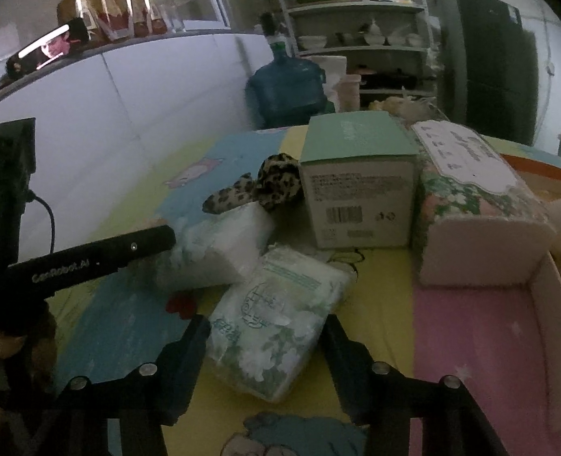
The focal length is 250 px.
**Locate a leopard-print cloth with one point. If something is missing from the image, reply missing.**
(268, 185)

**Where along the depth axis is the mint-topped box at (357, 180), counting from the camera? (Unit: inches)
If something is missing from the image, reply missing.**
~5.0 inches

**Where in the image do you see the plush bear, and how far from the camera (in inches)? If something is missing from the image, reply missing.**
missing

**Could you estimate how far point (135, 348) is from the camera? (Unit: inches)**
~5.3 inches

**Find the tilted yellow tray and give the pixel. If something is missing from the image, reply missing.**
missing

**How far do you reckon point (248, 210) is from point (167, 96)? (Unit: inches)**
~18.4 inches

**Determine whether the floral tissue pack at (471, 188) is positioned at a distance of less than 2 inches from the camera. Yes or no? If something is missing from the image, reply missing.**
no

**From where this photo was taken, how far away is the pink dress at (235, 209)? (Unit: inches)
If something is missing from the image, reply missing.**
missing

